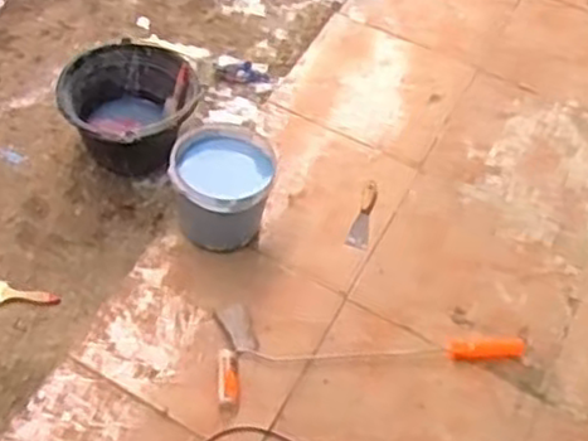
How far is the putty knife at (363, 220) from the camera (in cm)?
186.6
